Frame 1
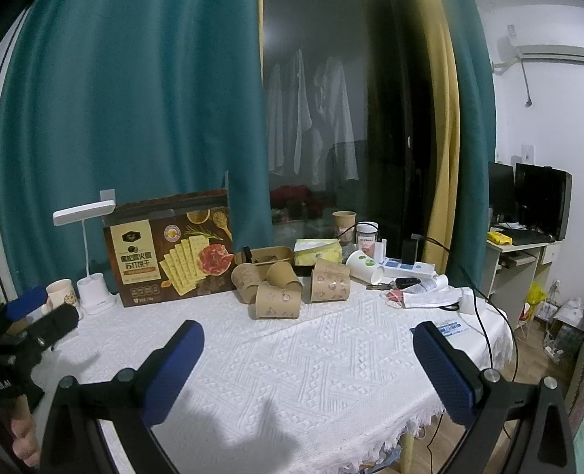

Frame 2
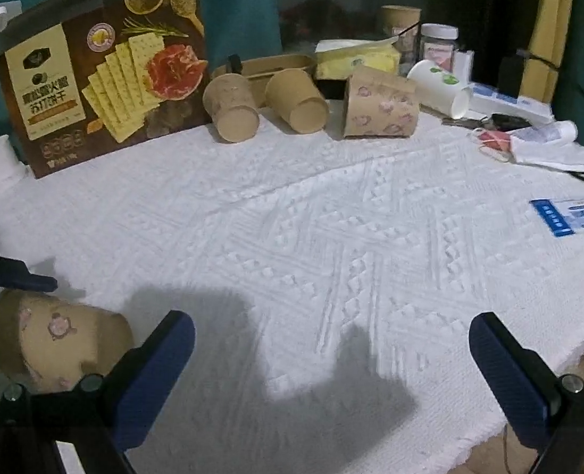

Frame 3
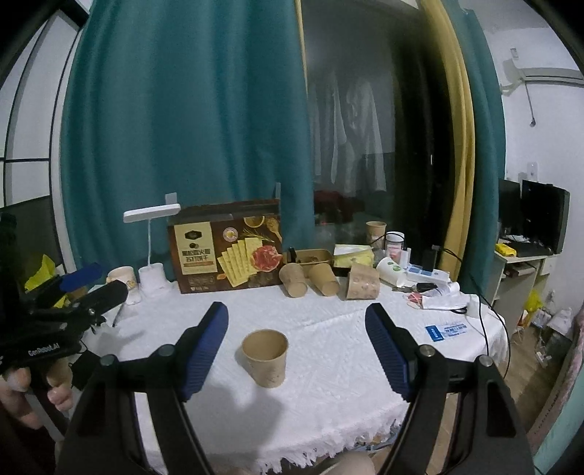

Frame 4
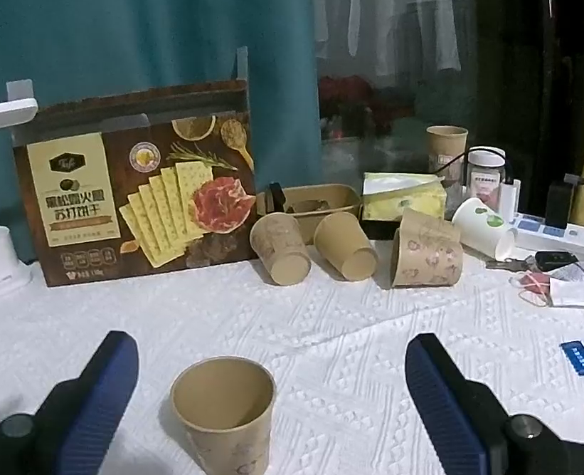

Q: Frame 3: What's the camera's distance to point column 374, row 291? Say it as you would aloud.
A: Fifty-four centimetres
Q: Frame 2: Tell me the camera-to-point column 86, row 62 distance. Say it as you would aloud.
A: Thirty-three centimetres
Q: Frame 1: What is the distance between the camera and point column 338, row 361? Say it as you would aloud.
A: Thirty-six centimetres
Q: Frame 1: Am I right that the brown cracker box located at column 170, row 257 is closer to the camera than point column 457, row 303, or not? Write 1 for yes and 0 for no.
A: 0
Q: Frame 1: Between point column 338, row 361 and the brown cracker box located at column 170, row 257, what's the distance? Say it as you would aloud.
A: Forty-four centimetres
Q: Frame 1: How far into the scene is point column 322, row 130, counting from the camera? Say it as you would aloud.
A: One hundred twenty-five centimetres
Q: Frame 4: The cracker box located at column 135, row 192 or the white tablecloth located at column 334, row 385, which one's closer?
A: The white tablecloth
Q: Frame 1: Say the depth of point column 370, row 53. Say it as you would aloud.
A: One hundred nine centimetres
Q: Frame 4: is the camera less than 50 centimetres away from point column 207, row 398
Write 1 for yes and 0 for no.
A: 1
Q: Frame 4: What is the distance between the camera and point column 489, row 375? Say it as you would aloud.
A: Thirty-eight centimetres
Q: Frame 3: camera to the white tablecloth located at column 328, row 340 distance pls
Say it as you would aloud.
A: Forty-three centimetres
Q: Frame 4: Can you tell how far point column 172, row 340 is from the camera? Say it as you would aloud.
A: Forty-seven centimetres
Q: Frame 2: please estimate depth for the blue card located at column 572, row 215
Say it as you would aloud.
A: Twenty-four centimetres
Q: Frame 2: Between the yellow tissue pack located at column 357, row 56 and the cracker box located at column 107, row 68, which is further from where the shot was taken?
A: The yellow tissue pack
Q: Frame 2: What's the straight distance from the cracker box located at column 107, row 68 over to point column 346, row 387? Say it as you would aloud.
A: Forty-six centimetres
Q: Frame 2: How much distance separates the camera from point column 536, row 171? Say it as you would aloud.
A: Twenty-nine centimetres
